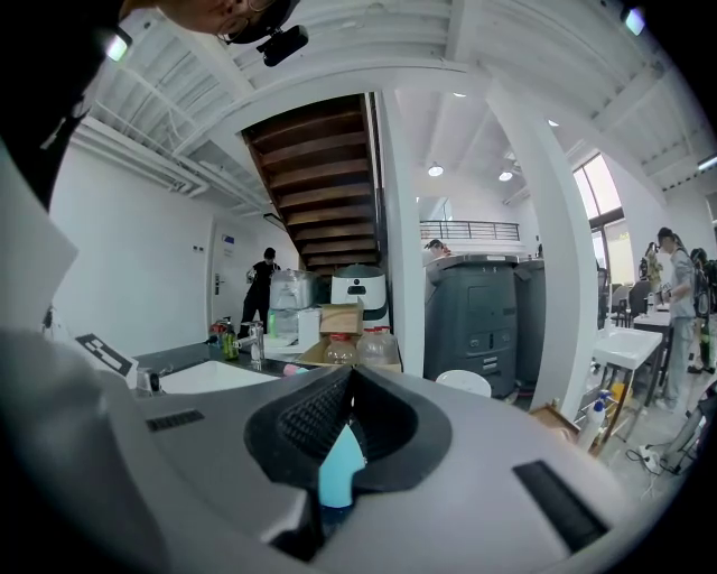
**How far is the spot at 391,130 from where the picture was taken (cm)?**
It's 82.3 cm away.

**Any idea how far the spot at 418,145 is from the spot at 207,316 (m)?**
Estimated: 6.929 m.

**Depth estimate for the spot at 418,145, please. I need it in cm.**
438.3 cm or so.

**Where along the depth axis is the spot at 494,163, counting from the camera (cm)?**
It's roughly 453.4 cm from the lens.

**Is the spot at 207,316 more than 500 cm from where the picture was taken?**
No.

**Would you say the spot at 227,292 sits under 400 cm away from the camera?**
Yes.

